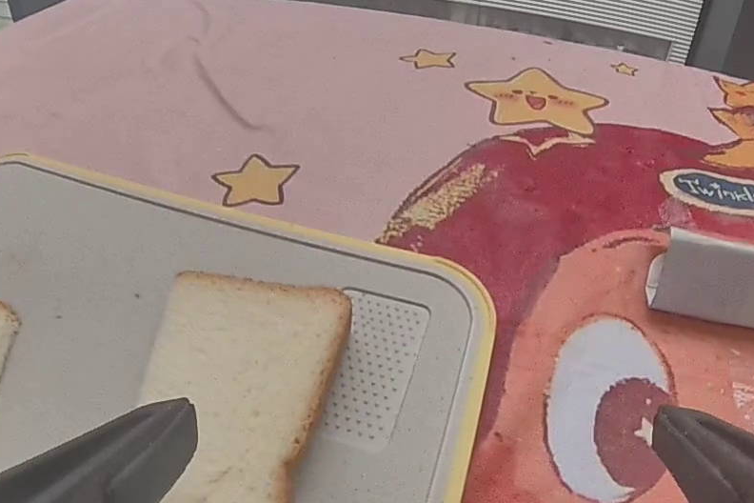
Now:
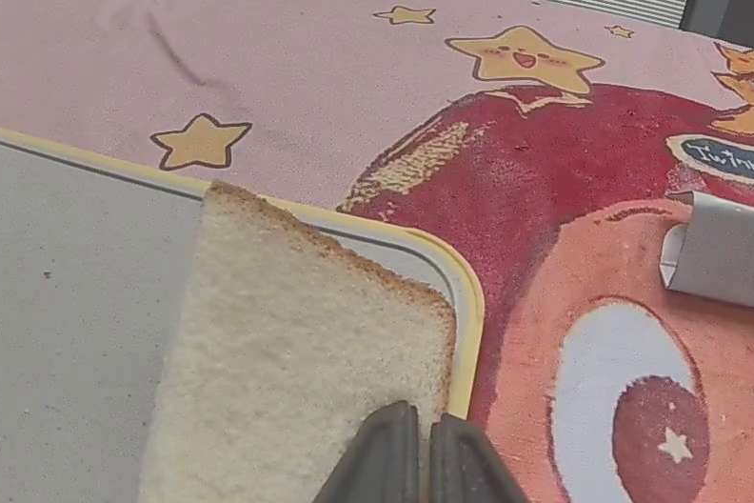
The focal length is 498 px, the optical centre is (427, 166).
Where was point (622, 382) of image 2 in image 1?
[606, 383]
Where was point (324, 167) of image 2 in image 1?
[363, 203]
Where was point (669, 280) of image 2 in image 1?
[651, 300]
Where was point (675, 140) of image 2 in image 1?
[668, 175]
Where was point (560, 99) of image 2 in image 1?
[566, 139]
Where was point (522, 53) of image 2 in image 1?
[533, 96]
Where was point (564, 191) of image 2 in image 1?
[566, 224]
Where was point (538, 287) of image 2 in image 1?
[540, 307]
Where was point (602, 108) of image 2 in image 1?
[603, 146]
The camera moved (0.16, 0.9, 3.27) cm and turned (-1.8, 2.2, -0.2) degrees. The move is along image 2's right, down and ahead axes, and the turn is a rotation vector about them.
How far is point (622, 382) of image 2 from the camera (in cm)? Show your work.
In image 1: (606, 383)
Lens distortion: too large to triangulate
Estimated depth ≈ 11.2 cm
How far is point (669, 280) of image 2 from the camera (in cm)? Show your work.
In image 1: (651, 300)
Lens distortion: too large to triangulate
Estimated depth ≈ 13.5 cm
